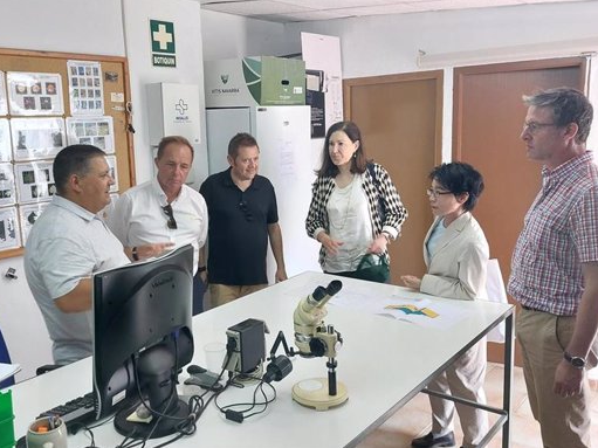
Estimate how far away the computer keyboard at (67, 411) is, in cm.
154.6
